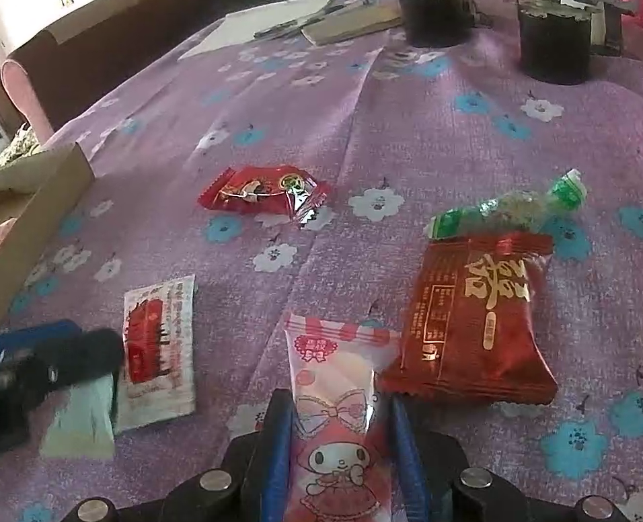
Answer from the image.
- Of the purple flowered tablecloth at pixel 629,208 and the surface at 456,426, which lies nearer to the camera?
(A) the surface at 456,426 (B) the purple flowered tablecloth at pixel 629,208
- (A)
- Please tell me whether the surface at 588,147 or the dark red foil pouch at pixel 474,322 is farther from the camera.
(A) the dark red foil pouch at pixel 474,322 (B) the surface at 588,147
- (B)
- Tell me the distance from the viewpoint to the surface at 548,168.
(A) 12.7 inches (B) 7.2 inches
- (B)
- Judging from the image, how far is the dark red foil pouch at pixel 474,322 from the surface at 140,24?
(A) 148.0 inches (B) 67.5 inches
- (B)
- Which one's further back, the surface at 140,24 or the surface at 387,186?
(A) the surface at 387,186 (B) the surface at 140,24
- (B)
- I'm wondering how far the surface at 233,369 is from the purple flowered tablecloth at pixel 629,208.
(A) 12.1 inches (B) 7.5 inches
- (B)
